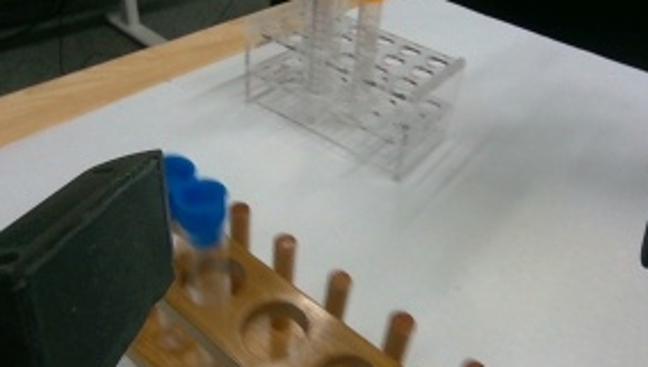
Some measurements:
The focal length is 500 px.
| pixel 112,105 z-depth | 0.409 m |
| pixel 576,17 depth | 0.886 m |
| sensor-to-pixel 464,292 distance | 0.291 m |
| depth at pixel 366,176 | 0.365 m |
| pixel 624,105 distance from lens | 0.474 m |
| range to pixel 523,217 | 0.342 m |
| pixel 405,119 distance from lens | 0.333 m |
